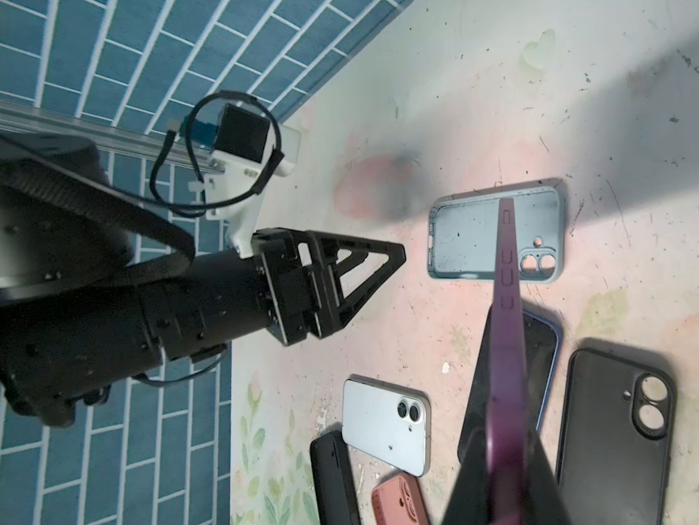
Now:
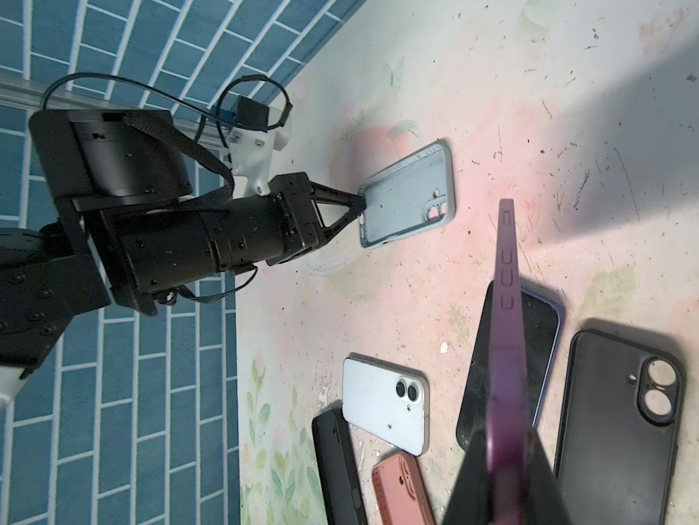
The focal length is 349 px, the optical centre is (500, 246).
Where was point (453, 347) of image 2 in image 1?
[454, 367]
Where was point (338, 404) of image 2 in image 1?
[337, 426]
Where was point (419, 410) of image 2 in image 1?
[420, 430]
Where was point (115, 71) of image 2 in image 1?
[125, 100]
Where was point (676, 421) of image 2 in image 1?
[669, 434]
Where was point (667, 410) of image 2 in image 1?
[660, 424]
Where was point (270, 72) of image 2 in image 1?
[275, 102]
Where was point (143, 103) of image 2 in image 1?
[149, 130]
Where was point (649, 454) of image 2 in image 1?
[644, 466]
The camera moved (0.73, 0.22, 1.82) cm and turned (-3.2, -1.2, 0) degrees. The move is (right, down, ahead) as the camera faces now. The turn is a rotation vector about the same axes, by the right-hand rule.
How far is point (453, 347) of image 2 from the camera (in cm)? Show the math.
Match in image 1: (454, 367)
Lens distortion: small, but non-square pixels can throw off triangulation
Estimated depth ≈ 32.7 cm
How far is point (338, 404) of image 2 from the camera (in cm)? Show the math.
Match in image 1: (337, 426)
Lens distortion: small, but non-square pixels can throw off triangulation
Estimated depth ≈ 44.3 cm
